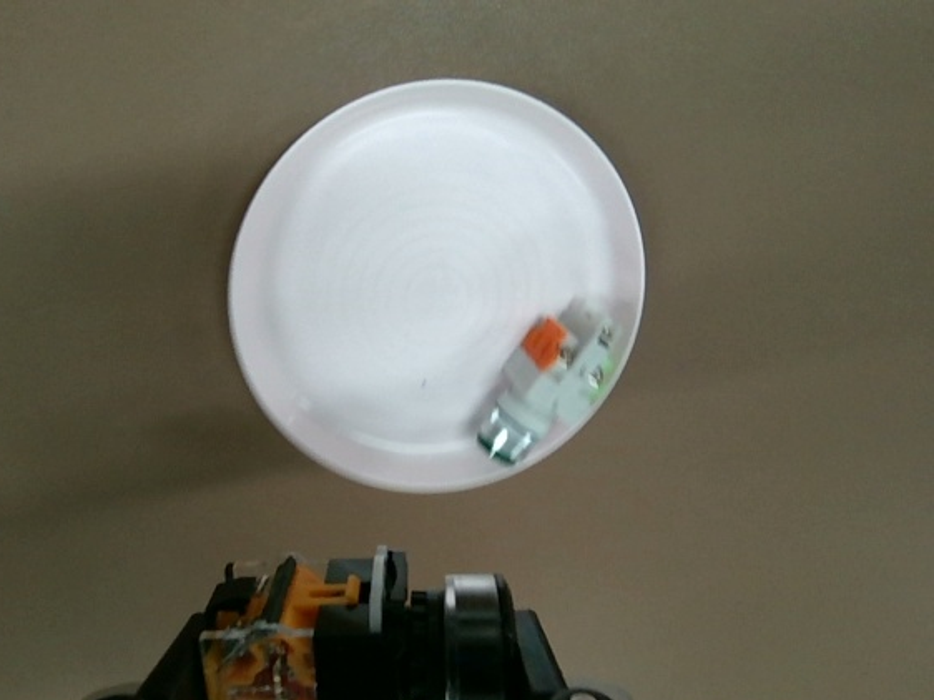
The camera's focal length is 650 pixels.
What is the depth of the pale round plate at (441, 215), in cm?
28.7
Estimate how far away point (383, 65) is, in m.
0.259
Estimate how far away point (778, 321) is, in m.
0.325
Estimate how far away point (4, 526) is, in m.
0.324
